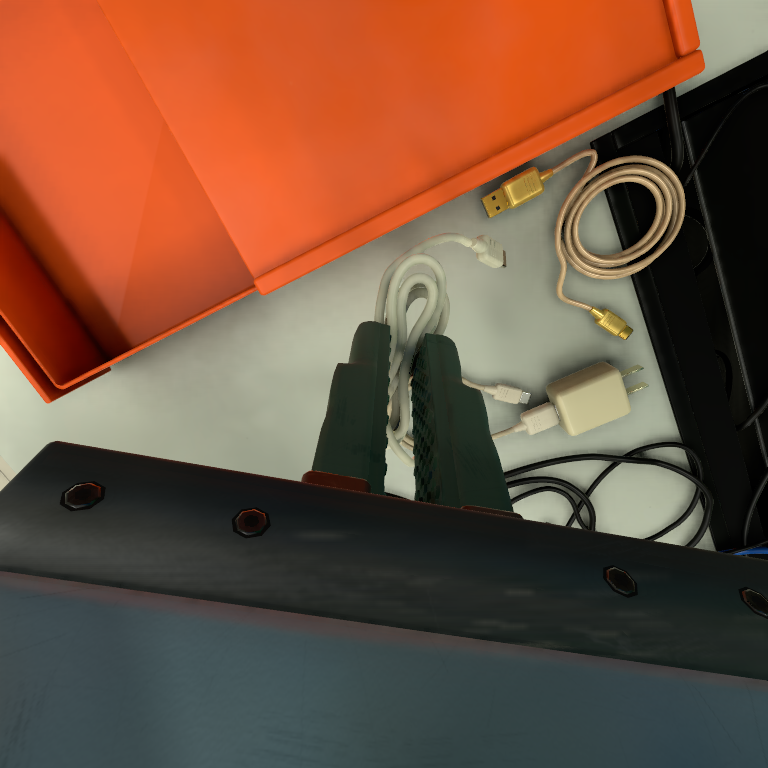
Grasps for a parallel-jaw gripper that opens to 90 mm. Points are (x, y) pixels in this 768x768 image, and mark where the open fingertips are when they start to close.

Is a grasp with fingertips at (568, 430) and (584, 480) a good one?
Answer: No

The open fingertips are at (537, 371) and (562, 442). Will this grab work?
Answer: Yes

